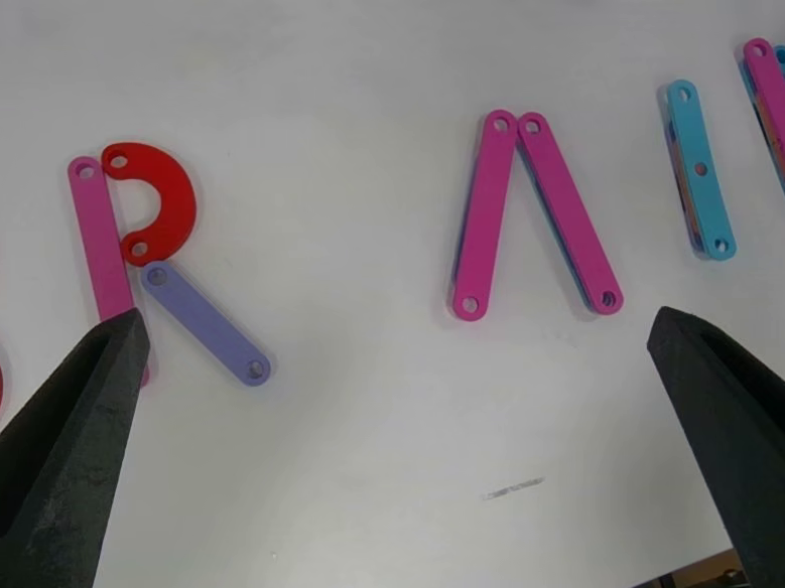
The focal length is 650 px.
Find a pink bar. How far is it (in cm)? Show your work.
Position in the image: (569, 217)
Endpoints: (524, 114), (611, 313)
Apparent span = √((611 − 524)² + (313 − 114)²) = 217 px
Real span ≈ 13.2 cm
Depth = focal length × real span / apparent span = 650 × 13.2 / 217 = 39.5 cm
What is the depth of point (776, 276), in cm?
41.6
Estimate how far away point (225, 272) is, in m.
0.36
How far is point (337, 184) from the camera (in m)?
0.38
